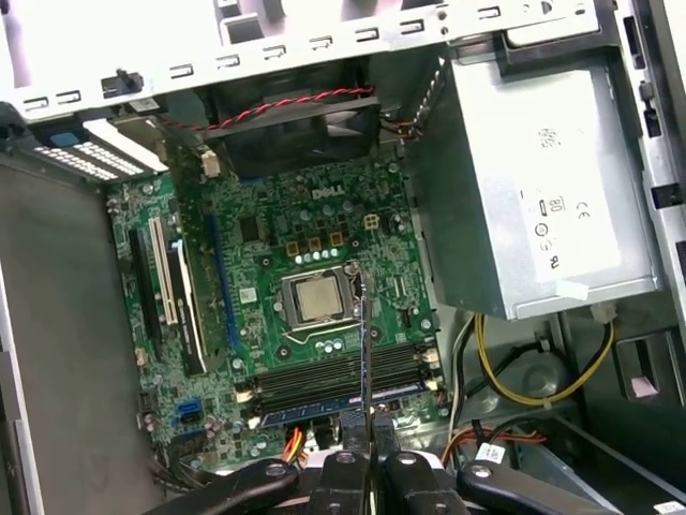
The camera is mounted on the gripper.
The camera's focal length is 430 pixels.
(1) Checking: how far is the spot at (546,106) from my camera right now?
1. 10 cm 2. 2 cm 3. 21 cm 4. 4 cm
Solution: 3
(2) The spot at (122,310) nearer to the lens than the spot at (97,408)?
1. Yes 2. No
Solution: 2
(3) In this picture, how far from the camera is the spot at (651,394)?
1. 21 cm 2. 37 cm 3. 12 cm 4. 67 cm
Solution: 1
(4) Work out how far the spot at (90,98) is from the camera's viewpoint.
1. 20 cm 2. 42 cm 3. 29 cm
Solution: 1
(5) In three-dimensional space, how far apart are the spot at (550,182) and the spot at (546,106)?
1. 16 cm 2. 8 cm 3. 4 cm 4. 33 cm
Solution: 3
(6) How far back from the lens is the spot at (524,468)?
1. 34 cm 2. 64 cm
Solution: 1
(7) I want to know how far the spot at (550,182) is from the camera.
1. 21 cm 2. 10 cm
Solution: 1
